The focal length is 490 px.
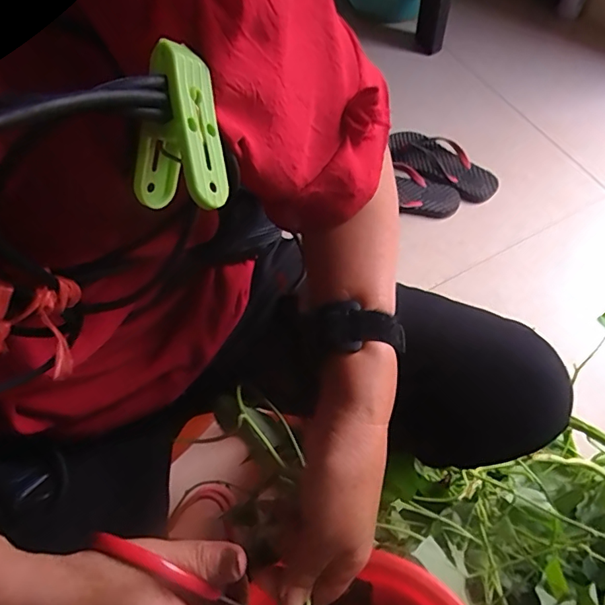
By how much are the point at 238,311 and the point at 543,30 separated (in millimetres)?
1586

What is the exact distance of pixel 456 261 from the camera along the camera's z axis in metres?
1.10

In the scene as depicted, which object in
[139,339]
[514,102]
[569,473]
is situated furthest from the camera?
[514,102]

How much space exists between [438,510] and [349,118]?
1.694ft

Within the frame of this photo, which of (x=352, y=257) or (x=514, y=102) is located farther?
(x=514, y=102)

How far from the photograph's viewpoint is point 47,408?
383mm

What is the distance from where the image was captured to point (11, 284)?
22.4cm

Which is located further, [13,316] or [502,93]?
[502,93]

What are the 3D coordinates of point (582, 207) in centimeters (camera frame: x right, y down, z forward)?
(66.3, -22.6, 115.0)

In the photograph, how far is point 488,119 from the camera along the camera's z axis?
133.2cm

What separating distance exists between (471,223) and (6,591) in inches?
42.17

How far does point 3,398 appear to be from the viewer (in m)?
0.37

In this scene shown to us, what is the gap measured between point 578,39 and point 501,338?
5.083ft

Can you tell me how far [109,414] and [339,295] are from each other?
22.6 centimetres

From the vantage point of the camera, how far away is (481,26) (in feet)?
5.44

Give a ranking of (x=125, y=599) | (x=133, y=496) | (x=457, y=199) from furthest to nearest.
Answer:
(x=457, y=199) > (x=133, y=496) > (x=125, y=599)

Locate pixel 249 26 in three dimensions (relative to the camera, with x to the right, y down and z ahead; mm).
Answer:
(-19, -98, 172)

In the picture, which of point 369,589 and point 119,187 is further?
point 369,589

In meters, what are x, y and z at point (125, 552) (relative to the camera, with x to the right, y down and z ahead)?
(-0.108, 0.152, 0.297)

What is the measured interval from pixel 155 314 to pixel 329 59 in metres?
0.25

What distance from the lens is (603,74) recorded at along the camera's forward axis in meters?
1.41

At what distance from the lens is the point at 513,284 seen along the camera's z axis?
3.461ft

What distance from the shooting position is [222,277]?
460 millimetres
